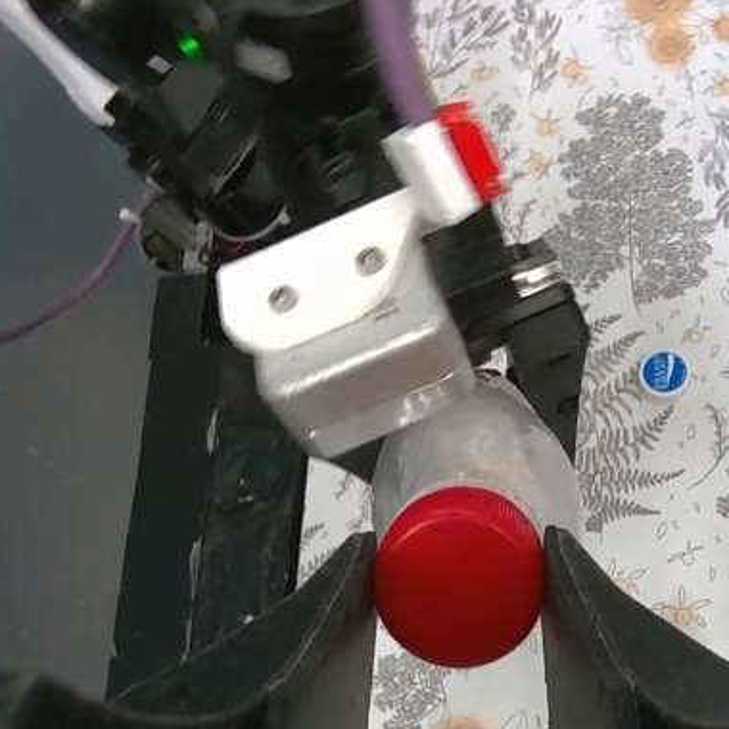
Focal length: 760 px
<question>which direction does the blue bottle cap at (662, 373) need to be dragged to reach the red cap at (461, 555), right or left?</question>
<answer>left</answer>
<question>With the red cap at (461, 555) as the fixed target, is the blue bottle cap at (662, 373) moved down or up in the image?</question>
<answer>down</answer>
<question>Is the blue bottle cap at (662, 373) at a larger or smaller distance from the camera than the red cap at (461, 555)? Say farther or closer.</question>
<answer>farther</answer>
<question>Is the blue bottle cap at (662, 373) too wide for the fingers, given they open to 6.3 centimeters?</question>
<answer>no</answer>
